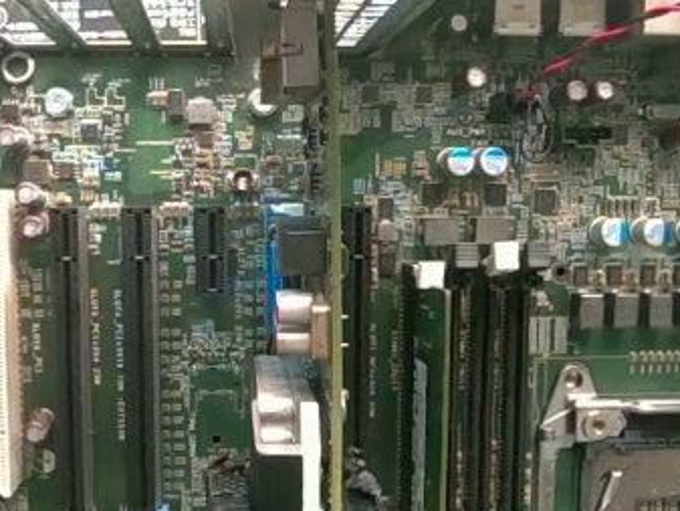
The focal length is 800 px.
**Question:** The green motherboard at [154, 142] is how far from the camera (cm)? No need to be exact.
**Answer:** 22 centimetres

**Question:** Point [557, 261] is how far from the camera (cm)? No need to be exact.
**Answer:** 24 centimetres

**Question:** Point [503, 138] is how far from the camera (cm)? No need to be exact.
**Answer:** 24 centimetres

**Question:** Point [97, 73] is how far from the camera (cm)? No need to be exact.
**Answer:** 22 centimetres

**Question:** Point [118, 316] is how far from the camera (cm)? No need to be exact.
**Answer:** 23 centimetres

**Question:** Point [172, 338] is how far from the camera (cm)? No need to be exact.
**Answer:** 23 centimetres

